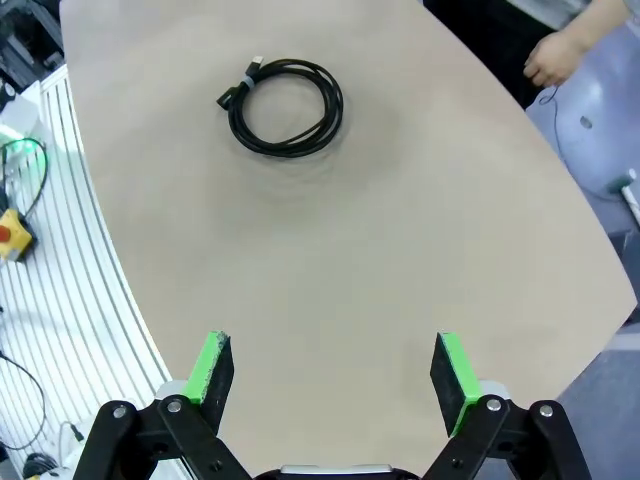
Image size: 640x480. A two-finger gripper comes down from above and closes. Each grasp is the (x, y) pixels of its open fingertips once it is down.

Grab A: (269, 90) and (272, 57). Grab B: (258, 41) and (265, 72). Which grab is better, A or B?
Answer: A

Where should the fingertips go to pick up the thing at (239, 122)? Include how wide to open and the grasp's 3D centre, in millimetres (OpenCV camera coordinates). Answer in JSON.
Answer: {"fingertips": [[223, 120], [251, 114]], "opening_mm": 39, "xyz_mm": [-112, -173, 452]}

